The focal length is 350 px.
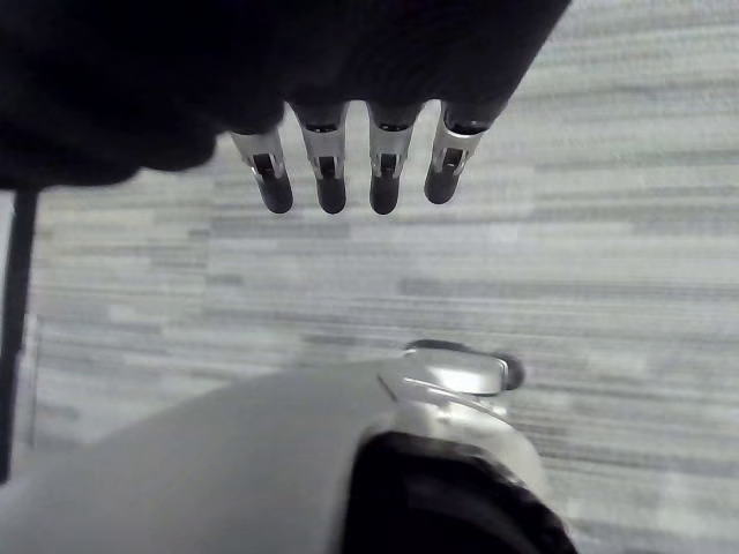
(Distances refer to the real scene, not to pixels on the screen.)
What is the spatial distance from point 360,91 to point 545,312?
1.838 feet

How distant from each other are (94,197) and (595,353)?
1.12 meters

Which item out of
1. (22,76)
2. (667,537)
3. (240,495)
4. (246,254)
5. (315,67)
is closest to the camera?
(315,67)

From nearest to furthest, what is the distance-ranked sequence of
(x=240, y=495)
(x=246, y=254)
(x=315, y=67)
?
(x=315, y=67), (x=240, y=495), (x=246, y=254)

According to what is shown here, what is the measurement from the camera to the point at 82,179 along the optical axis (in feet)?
0.23

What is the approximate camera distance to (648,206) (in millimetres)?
520

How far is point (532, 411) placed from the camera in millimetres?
527

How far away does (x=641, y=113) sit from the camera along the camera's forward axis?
0.54 metres

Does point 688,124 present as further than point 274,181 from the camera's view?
Yes

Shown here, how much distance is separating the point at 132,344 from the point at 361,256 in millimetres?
543

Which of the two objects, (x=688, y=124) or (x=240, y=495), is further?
(x=688, y=124)

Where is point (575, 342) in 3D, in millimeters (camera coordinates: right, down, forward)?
(324, 78, 524)

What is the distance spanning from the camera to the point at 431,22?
51mm

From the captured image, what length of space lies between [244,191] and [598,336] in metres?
0.69

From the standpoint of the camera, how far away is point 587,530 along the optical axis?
497mm

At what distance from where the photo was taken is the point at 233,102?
0.198 feet

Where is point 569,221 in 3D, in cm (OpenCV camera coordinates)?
(32.8, -10.8, 54.4)

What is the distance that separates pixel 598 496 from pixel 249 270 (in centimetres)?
68.7

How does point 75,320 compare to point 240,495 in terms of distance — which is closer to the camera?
point 240,495

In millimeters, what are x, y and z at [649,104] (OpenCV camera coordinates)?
(451, -290, 536)

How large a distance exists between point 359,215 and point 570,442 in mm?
498

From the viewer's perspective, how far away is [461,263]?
1.907 feet

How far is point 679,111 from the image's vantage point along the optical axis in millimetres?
519
